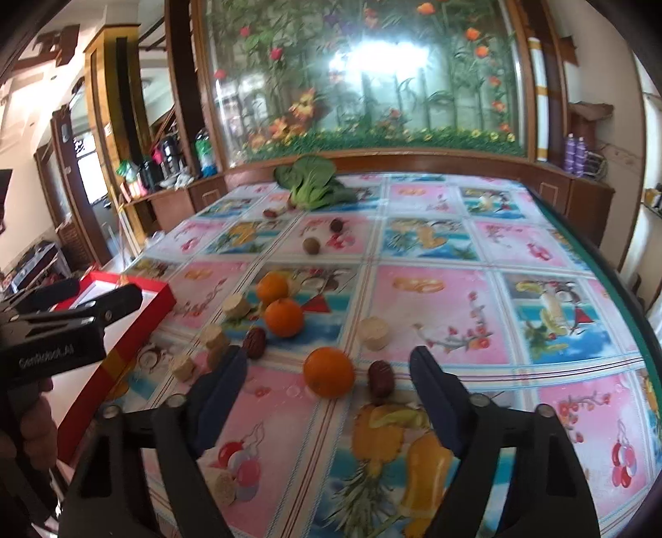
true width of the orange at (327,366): 0.032 m
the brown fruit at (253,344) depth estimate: 0.193 m
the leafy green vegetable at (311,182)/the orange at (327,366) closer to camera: The orange
